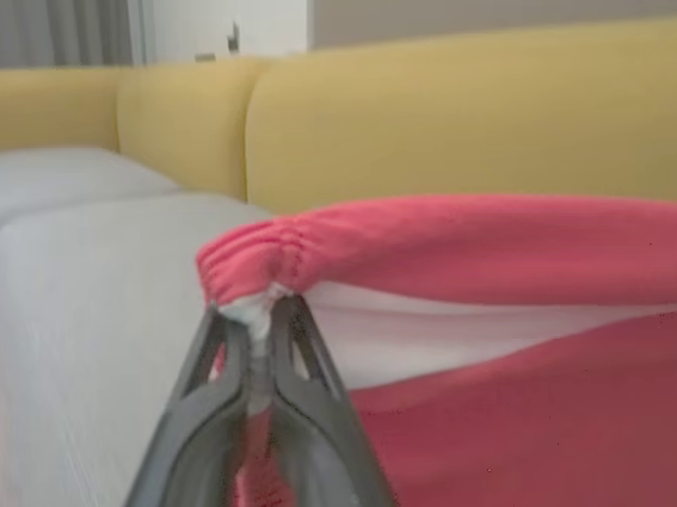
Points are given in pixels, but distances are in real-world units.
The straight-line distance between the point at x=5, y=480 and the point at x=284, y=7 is 1448mm.
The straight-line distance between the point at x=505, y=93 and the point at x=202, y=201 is 668mm.
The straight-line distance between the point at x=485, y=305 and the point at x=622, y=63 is 630mm.
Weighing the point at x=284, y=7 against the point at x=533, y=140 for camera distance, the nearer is the point at x=533, y=140.
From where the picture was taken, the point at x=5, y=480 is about 849mm away.
